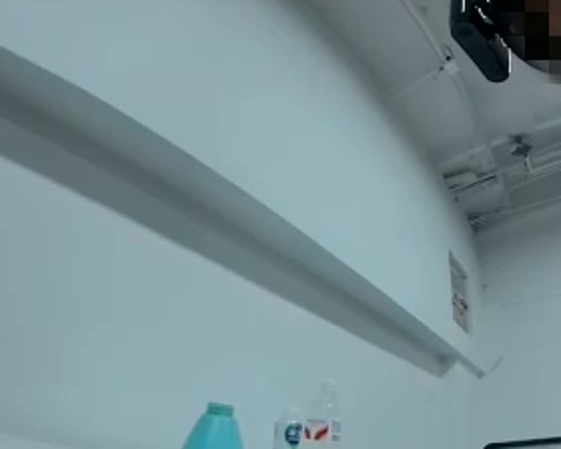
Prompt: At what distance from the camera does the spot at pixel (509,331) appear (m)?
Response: 2.028 m.

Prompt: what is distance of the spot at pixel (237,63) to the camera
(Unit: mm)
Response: 1112 mm.

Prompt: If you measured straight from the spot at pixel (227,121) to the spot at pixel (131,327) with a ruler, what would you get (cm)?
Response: 65.3 cm.

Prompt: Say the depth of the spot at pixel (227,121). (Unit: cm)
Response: 96.7 cm.

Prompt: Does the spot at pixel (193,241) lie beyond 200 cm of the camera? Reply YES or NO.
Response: NO.

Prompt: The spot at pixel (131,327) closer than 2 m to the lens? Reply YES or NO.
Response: YES.

